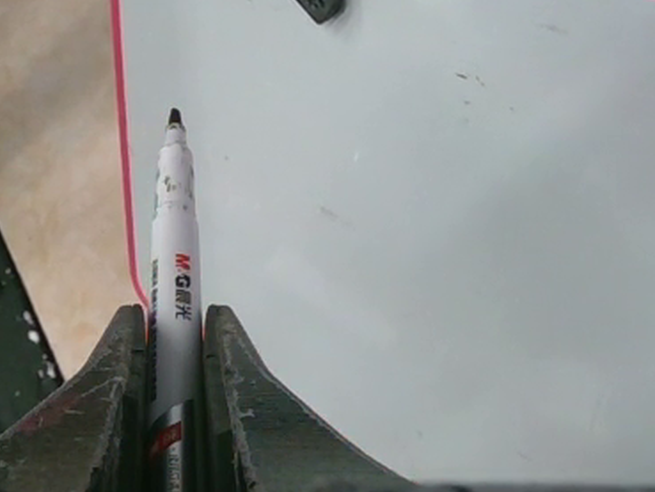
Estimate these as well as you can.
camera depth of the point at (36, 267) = 56.6 centimeters.
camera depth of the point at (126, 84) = 38.1 centimeters.
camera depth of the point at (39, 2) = 65.6 centimeters.
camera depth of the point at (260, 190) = 34.4 centimeters.
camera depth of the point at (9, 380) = 53.8 centimeters.
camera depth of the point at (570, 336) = 27.5 centimeters.
